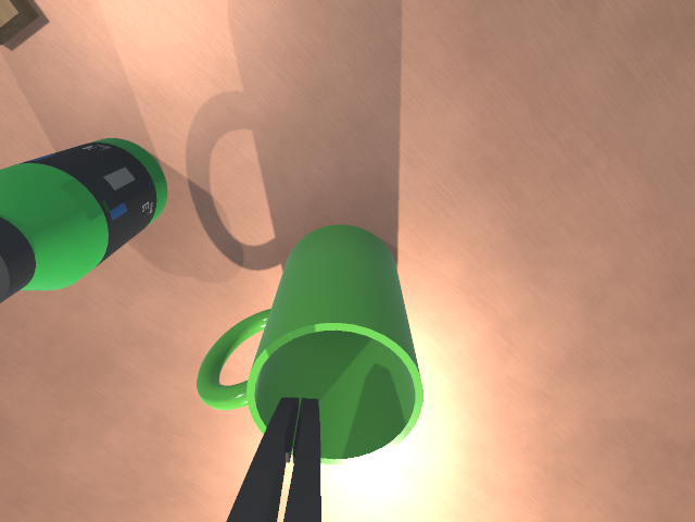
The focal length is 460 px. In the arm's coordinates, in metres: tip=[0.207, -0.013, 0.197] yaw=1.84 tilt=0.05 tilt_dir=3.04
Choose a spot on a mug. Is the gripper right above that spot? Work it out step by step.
Mug: at (330, 362)
Going straight down, the gripper lands at: (319, 278)
Offset right in the image ≈ 0.008 m
Offset up in the image ≈ -0.030 m
Image right, in the arm's axes = (cos(yaw), sin(yaw)) = (cos(1.84), sin(1.84)) = (-0.266, 0.964)
Image up, in the arm's axes = (-sin(yaw), cos(yaw)) = (-0.964, -0.266)
Move = offset right × image right + offset up × image up = 0.008 × (-0.266, 0.964) + (-0.030) × (-0.964, -0.266) = (0.027, 0.016) m
New position = tip + move = (0.207, -0.013) + (0.027, 0.016) = (0.234, 0.003) m
Length of the move = √(0.027² + 0.016²) = 0.031 m
Lined up (within 0.02 m)? 0.031 ≥ 0.02, so no
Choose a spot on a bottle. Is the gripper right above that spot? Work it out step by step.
Bottle: at (74, 212)
Going straight down, the gripper lands at: (319, 278)
Offset right in the image ≈ -0.087 m
Offset up in the image ≈ 0.058 m
Image right, in the arm's axes = (cos(yaw), sin(yaw)) = (cos(1.84), sin(1.84)) = (-0.266, 0.964)
Image up, in the arm's axes = (-sin(yaw), cos(yaw)) = (-0.964, -0.266)
Move = offset right × image right + offset up × image up = -0.087 × (-0.266, 0.964) + 0.058 × (-0.964, -0.266) = (-0.033, -0.099) m
New position = tip + move = (0.207, -0.013) + (-0.033, -0.099) = (0.174, -0.112) m
Length of the move = √((-0.033)² + (-0.099)²) = 0.104 m
Lined up (within 0.02 m)? 0.104 ≥ 0.02, so no
